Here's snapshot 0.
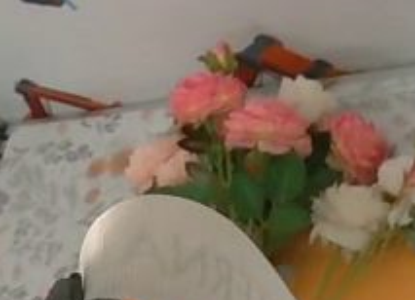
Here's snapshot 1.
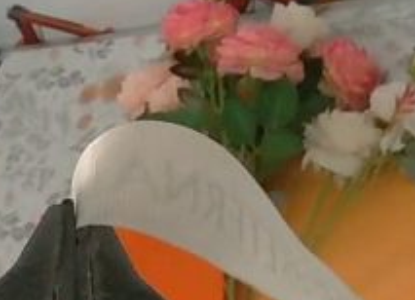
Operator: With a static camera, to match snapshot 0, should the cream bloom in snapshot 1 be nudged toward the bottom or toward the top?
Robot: toward the bottom
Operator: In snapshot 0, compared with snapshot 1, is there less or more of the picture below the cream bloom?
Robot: less
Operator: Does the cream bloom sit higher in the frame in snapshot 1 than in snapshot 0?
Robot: yes
